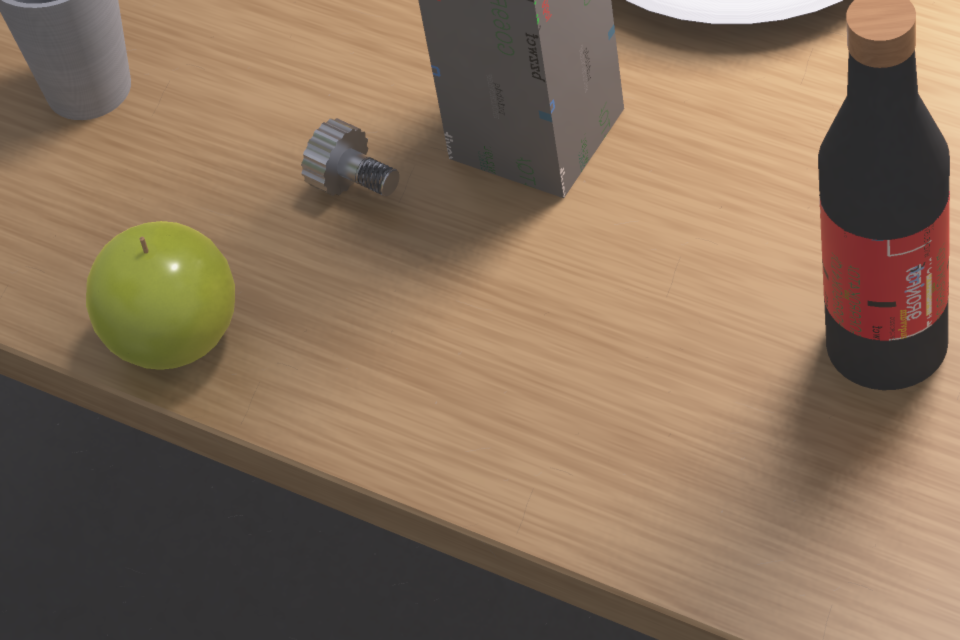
Q1. The bottle at (884, 210) vs the bolt at (344, 161): is the first one farther from the camera? True or false?
A1. false

Q2. What distance is there between the bottle at (884, 210) and the bolt at (344, 161)?
A2. Approximately 1.1 ft.

Q3. How far is the point at (905, 246) from me, looking through this camera?
A3. Looks like 4.3 ft.

Q4. Guess how far the point at (164, 511) is from the lens.
A4. Approximately 8.4 ft.

Q5. Depth reading at the point at (499, 60)?
A5. It's about 4.7 ft away.

Q6. The point at (770, 481) is how far from the camera?
A6. Estimated at 4.5 ft.

